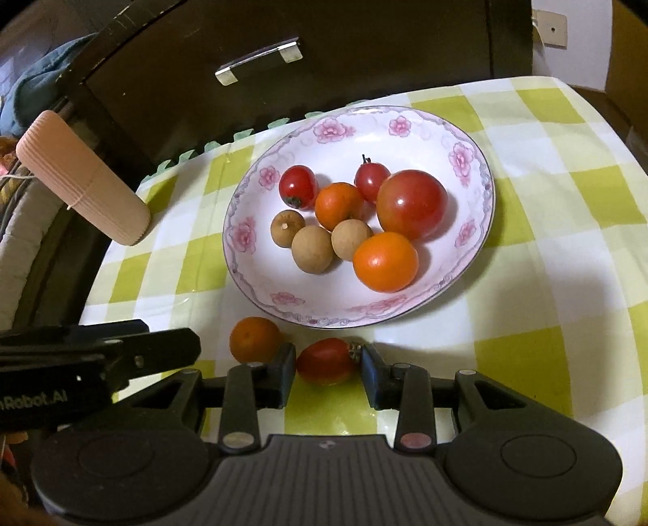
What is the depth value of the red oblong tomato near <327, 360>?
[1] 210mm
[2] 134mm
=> 2
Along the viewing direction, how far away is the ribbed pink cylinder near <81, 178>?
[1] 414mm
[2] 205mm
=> 2
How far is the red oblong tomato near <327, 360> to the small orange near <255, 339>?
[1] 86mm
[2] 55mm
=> 2
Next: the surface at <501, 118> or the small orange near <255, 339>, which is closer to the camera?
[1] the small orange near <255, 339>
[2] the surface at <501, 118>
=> 1
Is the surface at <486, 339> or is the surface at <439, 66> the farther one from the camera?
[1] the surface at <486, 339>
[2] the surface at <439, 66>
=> 2
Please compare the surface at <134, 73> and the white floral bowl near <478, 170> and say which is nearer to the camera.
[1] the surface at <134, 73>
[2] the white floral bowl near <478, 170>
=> 2
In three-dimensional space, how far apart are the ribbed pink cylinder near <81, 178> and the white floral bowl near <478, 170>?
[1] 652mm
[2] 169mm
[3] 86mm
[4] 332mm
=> 4
